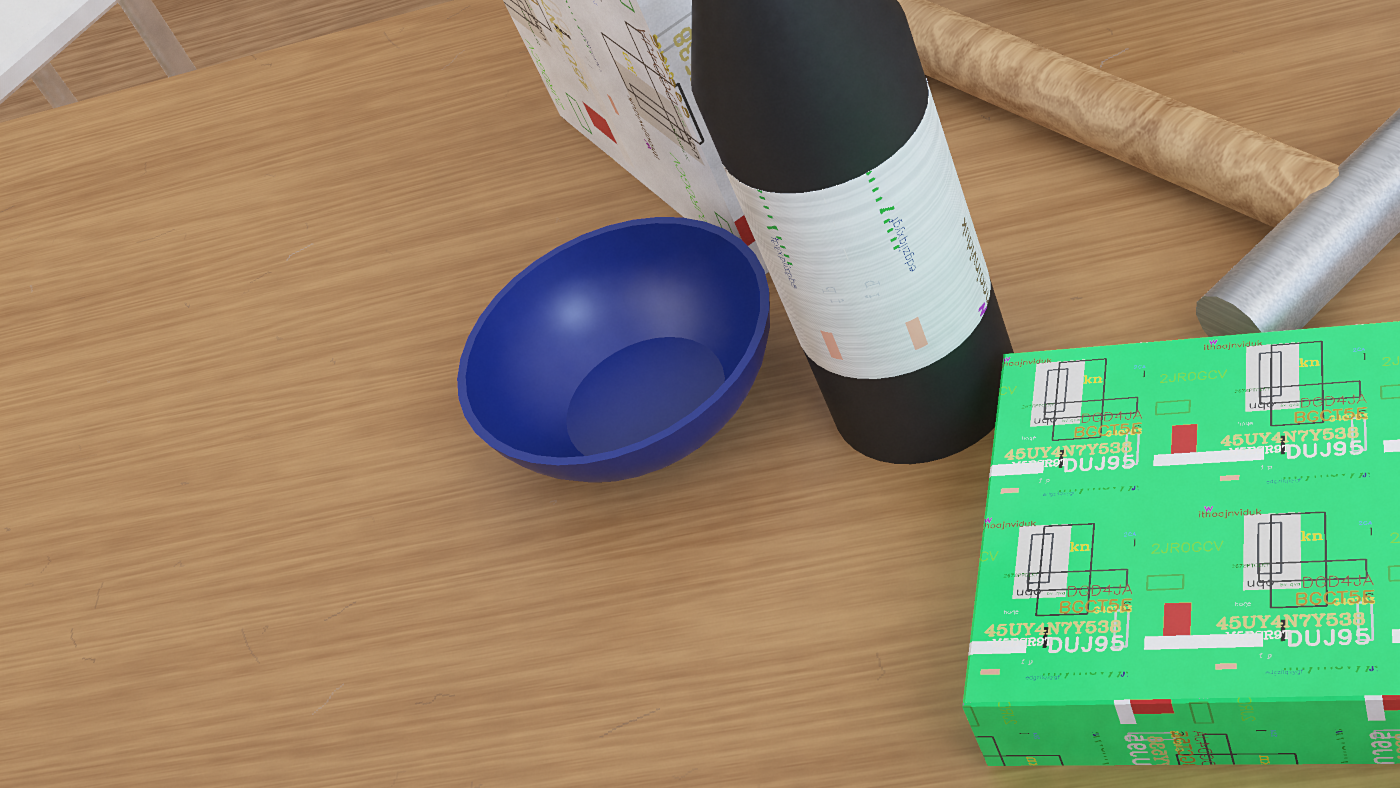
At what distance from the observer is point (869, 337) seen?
0.55 meters

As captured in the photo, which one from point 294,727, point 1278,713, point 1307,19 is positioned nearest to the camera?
point 1278,713

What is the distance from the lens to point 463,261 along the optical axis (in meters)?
0.73

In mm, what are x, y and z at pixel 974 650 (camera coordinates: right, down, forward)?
(71, 66, 505)

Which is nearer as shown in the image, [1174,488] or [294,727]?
[1174,488]

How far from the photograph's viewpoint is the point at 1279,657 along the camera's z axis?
47.4cm

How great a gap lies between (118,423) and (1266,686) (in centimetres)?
45.0

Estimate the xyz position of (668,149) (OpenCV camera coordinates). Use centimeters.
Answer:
(-1.1, -8.3, 66.5)

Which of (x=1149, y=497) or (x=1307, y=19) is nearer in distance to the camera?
(x=1149, y=497)

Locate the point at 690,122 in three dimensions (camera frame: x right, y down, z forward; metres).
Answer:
(-0.003, -0.087, 0.621)

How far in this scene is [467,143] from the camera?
78.3 cm

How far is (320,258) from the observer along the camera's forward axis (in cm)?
76.5

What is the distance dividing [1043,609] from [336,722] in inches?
8.97

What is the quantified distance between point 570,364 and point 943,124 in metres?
0.16

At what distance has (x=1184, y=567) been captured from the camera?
50.0 cm

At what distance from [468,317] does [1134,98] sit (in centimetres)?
24.8

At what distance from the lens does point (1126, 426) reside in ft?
1.76

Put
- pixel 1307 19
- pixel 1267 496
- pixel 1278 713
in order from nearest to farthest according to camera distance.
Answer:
1. pixel 1278 713
2. pixel 1267 496
3. pixel 1307 19

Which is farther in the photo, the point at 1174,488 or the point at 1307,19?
the point at 1307,19

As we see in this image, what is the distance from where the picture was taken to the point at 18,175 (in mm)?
883

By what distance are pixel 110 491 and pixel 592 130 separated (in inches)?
8.79

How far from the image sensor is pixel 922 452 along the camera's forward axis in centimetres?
59.0

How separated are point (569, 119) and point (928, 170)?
26.7 centimetres
